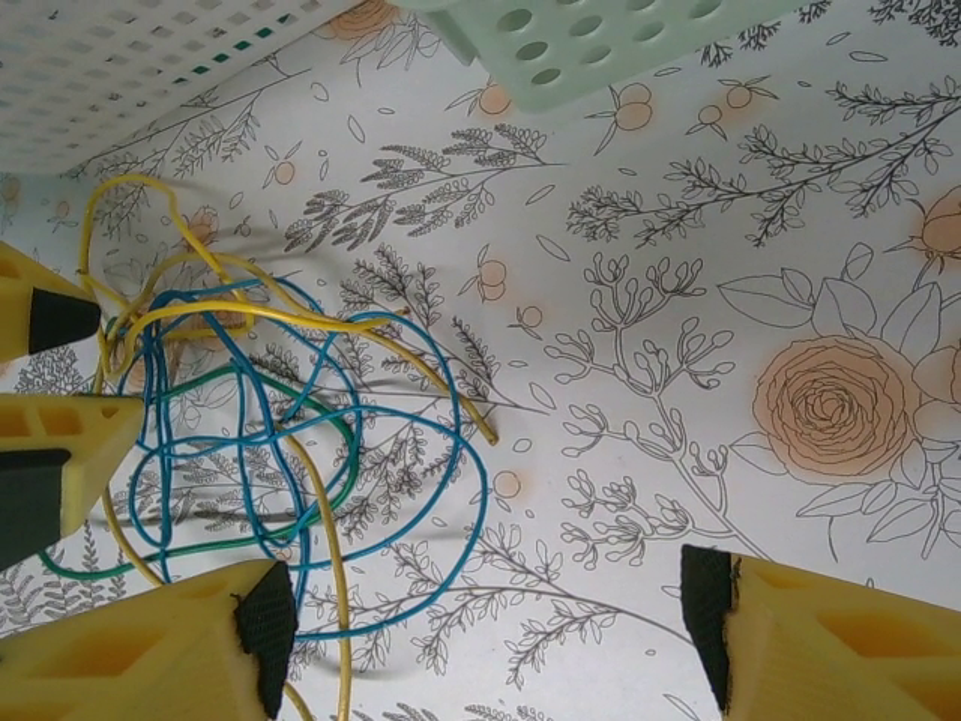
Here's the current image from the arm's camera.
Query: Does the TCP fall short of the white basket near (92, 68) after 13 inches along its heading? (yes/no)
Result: No.
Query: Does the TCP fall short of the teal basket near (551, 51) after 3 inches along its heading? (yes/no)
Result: Yes.
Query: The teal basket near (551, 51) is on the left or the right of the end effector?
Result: Right.
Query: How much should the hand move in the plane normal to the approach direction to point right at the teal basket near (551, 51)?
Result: 0.7 inches to the right, 3.2 inches up.
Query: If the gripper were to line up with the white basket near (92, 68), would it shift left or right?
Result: Left.
